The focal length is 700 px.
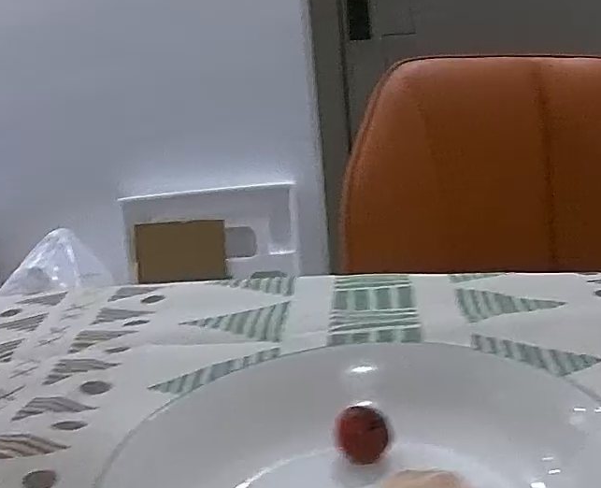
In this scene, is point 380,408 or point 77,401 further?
point 77,401

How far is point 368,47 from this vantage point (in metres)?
1.619

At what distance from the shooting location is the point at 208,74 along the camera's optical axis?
1.692m

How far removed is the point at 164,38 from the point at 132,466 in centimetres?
156.7

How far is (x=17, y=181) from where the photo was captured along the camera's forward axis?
1.838 meters

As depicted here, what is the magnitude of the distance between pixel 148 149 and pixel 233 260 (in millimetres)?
365

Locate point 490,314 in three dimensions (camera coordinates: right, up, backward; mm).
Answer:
(123, -44, -440)

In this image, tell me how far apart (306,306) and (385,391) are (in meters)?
0.170

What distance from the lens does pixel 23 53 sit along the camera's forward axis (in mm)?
1731

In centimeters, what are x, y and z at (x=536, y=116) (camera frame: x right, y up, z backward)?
(26.2, 15.0, -74.9)

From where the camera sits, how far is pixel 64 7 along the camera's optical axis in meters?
1.683

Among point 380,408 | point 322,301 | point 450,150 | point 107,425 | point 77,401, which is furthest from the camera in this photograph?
point 450,150

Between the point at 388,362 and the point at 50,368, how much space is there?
0.750 feet

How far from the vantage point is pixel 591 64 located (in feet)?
2.492

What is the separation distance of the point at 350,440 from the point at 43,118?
170.6 centimetres

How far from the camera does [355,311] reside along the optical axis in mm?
456

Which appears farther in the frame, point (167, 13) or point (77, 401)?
point (167, 13)

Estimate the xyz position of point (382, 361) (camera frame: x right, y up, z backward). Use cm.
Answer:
(3.8, -5.4, -31.9)

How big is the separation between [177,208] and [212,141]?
0.192m

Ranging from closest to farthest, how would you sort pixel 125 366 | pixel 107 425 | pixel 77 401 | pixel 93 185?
1. pixel 107 425
2. pixel 77 401
3. pixel 125 366
4. pixel 93 185

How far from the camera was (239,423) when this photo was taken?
11.82 inches

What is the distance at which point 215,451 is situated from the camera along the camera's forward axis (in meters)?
0.288

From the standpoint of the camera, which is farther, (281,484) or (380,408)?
(380,408)
